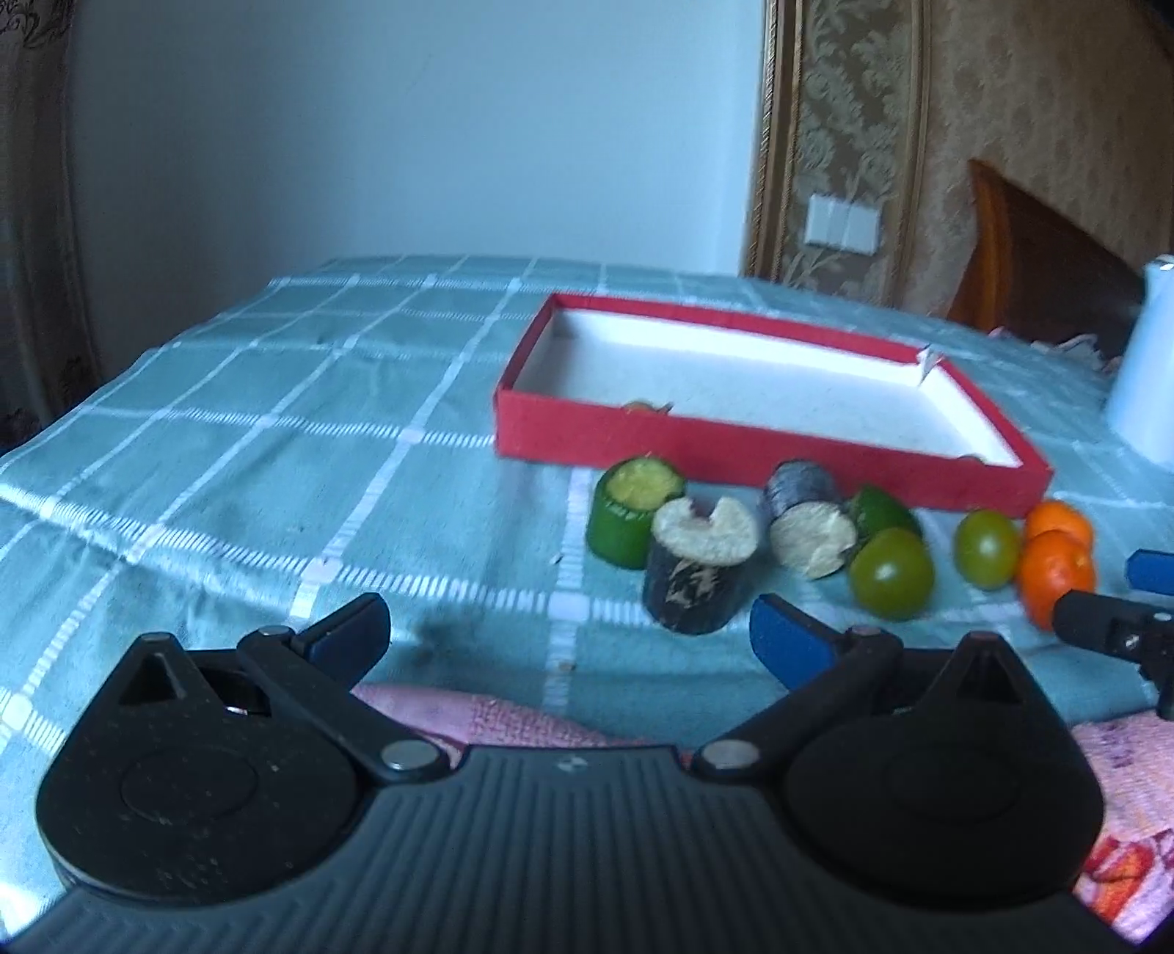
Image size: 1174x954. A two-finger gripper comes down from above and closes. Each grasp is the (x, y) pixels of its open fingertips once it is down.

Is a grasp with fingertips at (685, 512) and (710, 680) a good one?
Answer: No

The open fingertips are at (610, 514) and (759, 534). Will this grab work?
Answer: No

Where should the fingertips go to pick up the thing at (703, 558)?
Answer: [[603, 575], [772, 591]]

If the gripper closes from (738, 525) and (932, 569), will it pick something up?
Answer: Yes

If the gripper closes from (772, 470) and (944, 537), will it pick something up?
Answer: No

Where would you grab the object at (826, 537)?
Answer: [[743, 510], [938, 596]]

